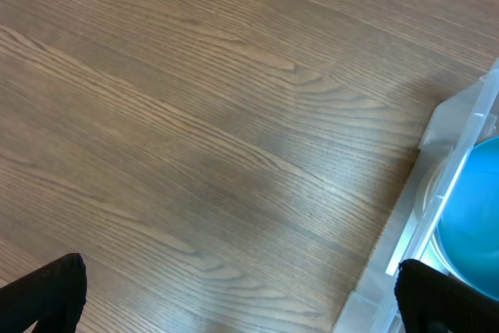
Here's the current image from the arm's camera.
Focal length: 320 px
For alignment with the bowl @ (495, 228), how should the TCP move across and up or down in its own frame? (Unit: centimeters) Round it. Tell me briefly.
Move 29 cm to the right and 16 cm down.
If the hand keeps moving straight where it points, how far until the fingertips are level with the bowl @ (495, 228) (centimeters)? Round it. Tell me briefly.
22 cm or so.
